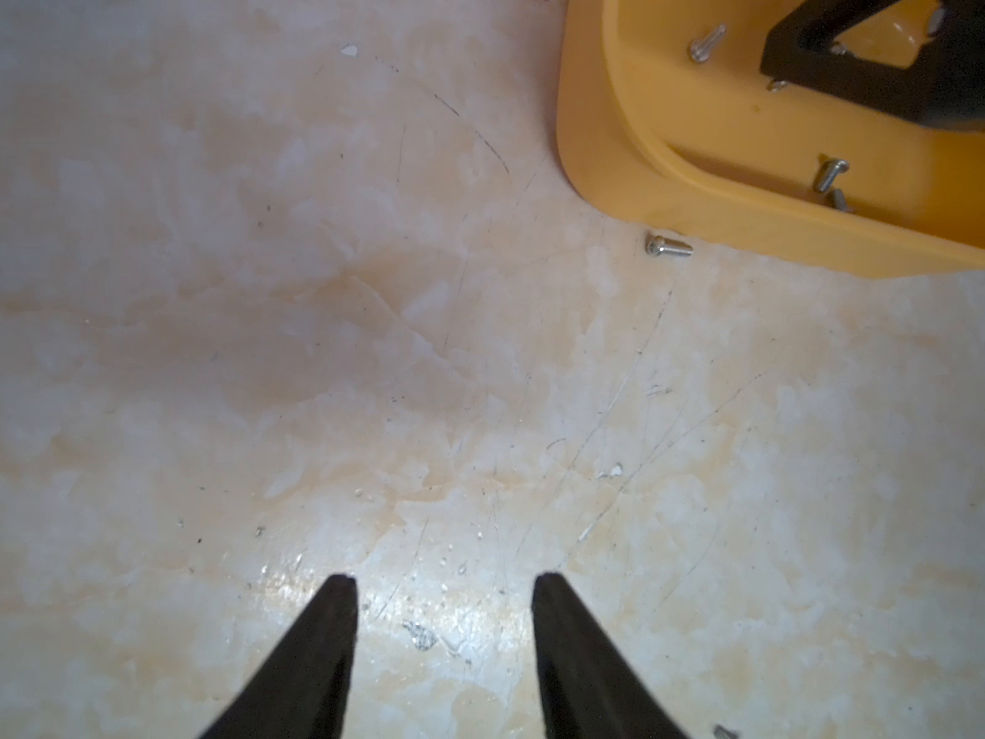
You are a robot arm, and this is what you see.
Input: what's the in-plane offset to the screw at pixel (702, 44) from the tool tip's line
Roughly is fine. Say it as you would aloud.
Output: Five inches to the right, five inches up
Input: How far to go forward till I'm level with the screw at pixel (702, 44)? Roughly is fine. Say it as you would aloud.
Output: Eight inches
